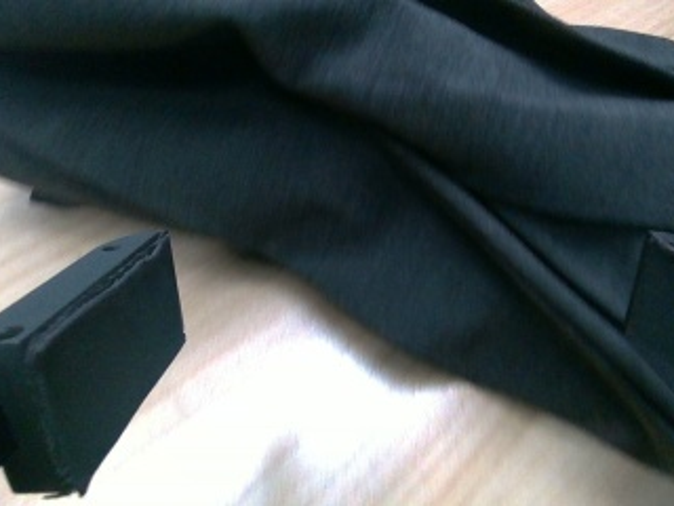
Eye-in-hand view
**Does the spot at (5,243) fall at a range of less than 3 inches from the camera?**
no

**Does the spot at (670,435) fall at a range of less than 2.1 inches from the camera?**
no

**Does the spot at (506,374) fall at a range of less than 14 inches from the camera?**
yes

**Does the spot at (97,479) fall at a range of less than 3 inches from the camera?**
no

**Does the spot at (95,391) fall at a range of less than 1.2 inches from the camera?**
no

